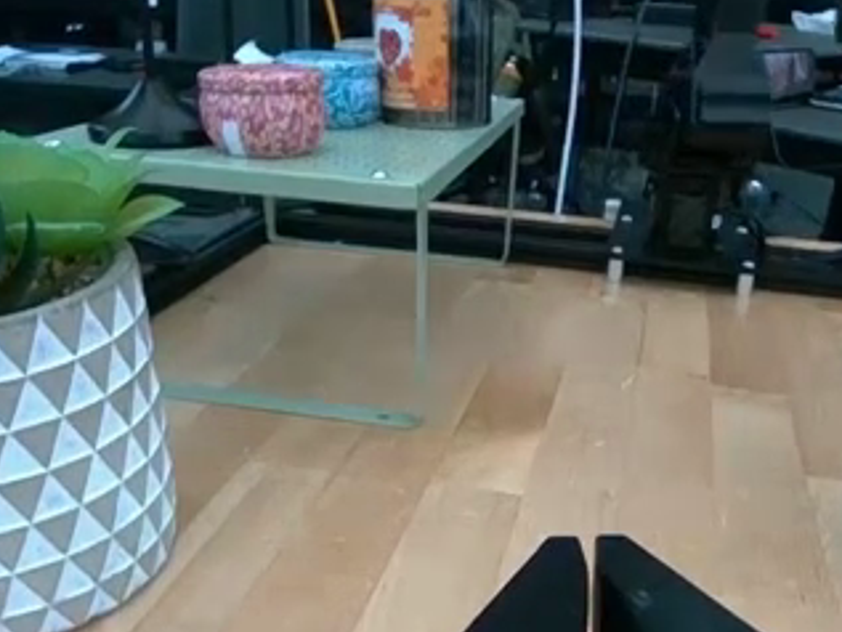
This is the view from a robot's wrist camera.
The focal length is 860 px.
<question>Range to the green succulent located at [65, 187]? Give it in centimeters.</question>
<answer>27.4cm</answer>
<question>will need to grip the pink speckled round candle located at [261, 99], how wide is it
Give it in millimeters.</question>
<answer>61mm</answer>
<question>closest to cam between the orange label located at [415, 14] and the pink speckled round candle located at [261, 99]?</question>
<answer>The pink speckled round candle</answer>
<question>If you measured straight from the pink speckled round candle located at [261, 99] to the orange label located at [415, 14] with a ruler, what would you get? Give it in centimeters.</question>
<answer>14.8cm</answer>
